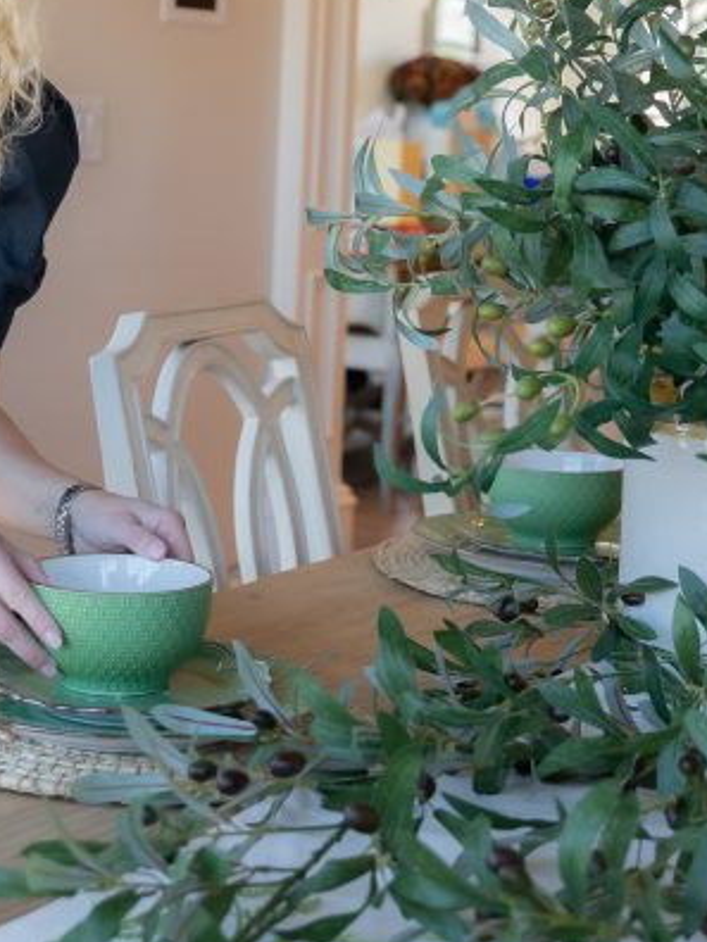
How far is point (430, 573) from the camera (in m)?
1.891
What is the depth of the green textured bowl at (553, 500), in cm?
182.8
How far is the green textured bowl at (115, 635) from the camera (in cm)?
129.0
